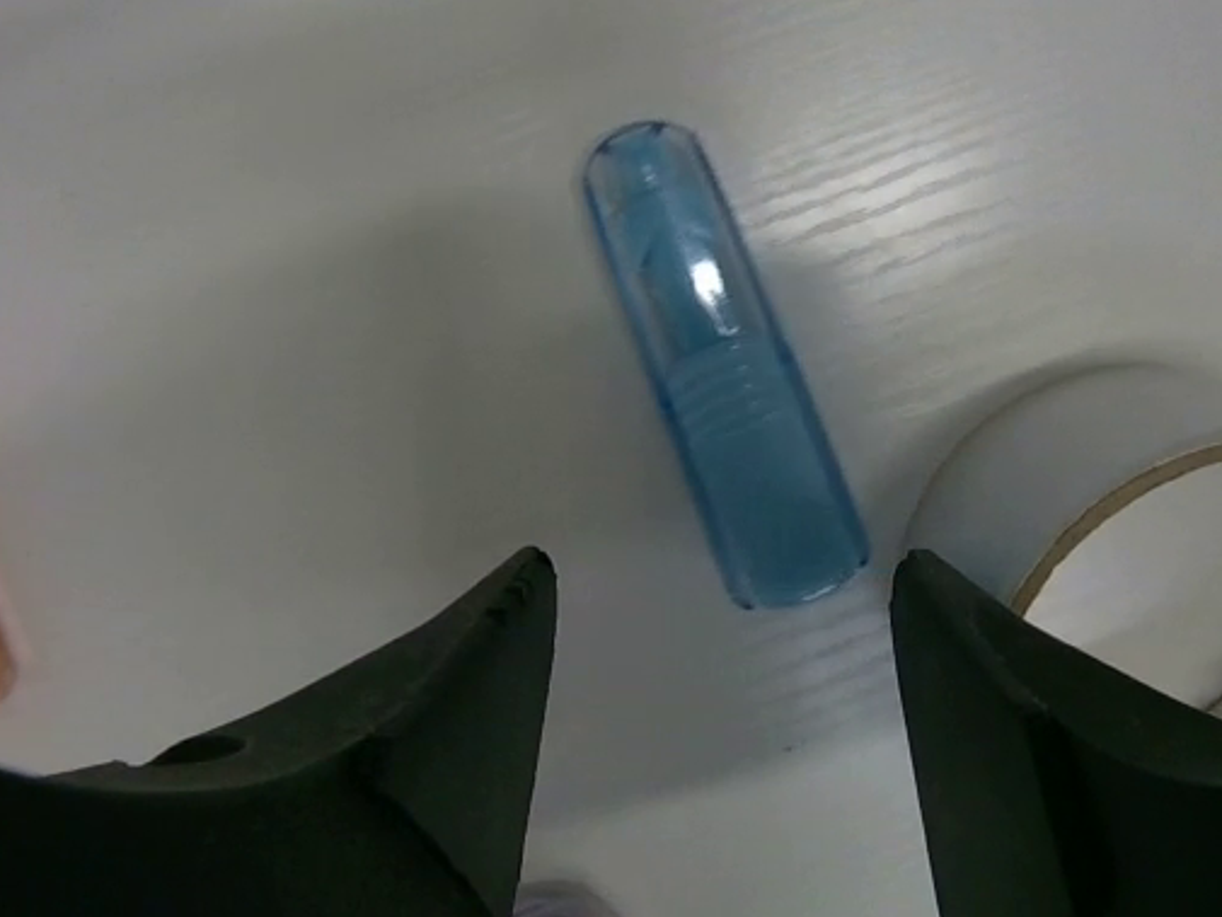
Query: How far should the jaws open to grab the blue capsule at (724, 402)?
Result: ~1.0 inches
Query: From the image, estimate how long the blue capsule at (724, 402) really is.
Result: ~3.5 inches
